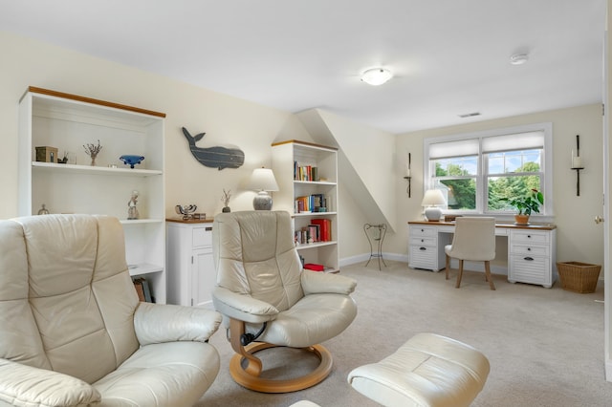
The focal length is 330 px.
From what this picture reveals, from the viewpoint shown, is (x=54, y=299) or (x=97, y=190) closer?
(x=54, y=299)

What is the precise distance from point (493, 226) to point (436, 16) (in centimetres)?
266

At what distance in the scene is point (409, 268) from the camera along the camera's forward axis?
16.9ft

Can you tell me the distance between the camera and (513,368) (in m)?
2.13

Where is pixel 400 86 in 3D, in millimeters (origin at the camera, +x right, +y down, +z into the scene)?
(1025, -1275, 3635)

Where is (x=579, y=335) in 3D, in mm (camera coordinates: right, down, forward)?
(2153, 1044, 2633)

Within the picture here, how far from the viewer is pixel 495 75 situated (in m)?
3.34

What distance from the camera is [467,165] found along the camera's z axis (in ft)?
17.5

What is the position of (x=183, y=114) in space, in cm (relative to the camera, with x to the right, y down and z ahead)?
(-128, -93, 348)

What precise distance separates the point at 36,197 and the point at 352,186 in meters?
4.06

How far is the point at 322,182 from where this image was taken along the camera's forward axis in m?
4.54

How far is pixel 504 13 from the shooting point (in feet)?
7.42

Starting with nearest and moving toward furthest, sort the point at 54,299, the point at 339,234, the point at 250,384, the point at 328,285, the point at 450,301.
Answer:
the point at 54,299, the point at 250,384, the point at 328,285, the point at 450,301, the point at 339,234

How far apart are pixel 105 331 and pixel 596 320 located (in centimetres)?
379

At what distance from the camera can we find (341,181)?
5.46m

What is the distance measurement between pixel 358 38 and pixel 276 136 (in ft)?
6.74

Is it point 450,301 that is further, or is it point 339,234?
point 339,234

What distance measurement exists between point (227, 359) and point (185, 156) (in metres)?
2.11

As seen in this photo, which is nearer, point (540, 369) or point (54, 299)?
point (54, 299)

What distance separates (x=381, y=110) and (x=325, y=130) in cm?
80

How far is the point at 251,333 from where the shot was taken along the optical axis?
72.4 inches

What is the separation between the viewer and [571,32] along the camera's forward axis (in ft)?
8.14

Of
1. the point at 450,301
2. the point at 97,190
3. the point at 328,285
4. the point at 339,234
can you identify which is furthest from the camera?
the point at 339,234
